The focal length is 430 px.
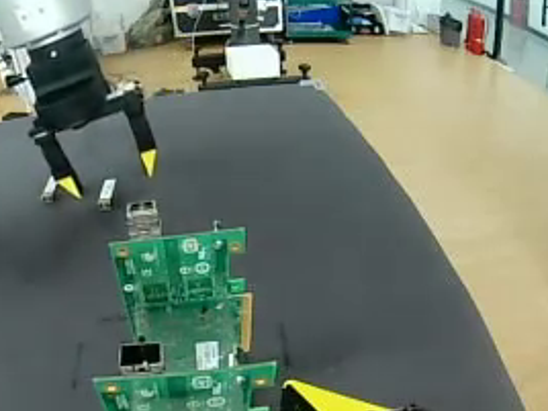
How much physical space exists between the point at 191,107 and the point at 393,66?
287.3 centimetres

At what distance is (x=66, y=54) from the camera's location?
37.4 cm

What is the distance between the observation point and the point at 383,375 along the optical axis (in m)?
0.304

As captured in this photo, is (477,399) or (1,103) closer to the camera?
(477,399)

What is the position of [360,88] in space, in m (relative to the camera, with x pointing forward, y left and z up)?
(2.757, -0.605, 0.755)

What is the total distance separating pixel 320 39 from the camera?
12.004ft

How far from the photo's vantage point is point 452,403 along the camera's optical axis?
0.929ft

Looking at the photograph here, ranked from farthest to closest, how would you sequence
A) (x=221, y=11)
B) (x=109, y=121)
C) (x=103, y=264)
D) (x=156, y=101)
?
(x=221, y=11), (x=156, y=101), (x=109, y=121), (x=103, y=264)

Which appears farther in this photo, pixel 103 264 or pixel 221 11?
pixel 221 11

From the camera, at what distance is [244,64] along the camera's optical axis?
7.901 ft

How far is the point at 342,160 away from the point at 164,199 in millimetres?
233

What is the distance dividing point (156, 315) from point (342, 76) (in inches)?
114.50

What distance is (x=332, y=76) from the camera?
2.929 m

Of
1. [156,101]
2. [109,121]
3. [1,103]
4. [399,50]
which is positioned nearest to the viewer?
[109,121]

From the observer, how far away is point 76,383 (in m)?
0.279

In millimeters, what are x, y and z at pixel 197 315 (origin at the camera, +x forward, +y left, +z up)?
(230, 41, -61)

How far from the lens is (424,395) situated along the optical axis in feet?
0.949

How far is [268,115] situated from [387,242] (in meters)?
0.309

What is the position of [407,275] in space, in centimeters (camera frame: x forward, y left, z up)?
(39.2, -13.0, -6.1)

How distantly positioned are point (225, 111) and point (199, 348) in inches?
19.15

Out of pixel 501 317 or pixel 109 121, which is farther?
pixel 501 317

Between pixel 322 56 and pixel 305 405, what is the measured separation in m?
3.443

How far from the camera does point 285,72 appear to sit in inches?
111.05
